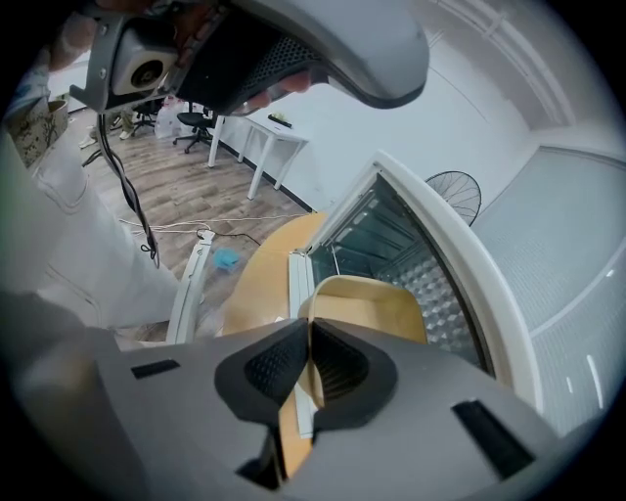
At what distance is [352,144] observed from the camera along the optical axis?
51.58 inches

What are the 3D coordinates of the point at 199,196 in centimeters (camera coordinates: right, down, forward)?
(-109.3, -49.6, 115.5)

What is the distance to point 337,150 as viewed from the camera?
4.584 ft

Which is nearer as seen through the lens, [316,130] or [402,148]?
[402,148]

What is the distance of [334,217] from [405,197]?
4.91 inches

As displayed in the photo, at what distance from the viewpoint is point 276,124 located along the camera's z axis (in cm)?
126.9

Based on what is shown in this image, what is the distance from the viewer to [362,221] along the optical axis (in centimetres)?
25.1

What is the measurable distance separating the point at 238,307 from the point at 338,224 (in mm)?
218

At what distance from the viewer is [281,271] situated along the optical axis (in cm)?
28.8

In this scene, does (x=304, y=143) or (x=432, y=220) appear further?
(x=304, y=143)

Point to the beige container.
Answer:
[377, 303]

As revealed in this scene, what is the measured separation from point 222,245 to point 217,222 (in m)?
0.243

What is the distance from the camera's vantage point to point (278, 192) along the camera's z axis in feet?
6.057

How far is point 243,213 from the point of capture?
4.322 ft

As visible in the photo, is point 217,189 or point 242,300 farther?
point 217,189

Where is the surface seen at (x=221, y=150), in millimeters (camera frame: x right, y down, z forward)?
(-1454, -1547, 1851)

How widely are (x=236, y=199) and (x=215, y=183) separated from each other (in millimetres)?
339

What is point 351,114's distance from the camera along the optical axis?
3.786 ft
